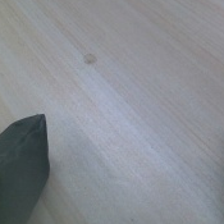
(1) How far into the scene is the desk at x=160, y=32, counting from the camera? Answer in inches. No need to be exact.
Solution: 6 in
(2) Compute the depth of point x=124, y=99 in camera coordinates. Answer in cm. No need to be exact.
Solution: 12 cm
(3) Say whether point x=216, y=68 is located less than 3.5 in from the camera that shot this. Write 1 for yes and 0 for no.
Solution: 0
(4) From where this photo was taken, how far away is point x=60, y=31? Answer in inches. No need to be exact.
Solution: 6 in
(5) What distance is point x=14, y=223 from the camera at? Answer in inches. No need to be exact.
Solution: 3 in
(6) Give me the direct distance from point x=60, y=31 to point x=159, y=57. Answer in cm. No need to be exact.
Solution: 5 cm
